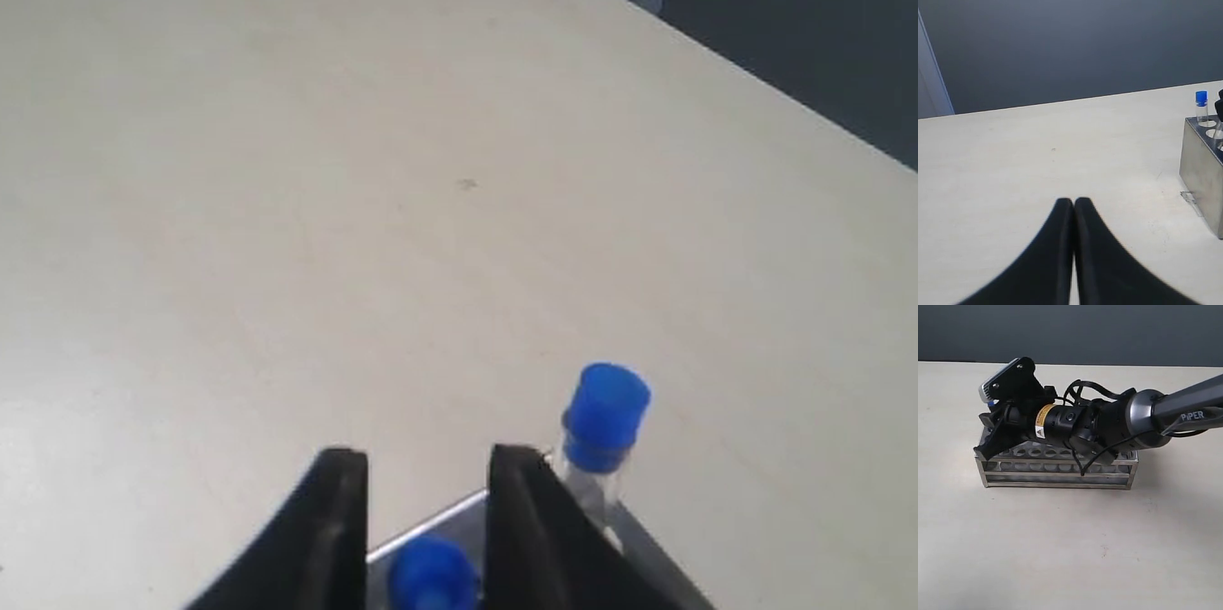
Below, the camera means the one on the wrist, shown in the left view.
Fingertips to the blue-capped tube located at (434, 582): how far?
0.9 centimeters
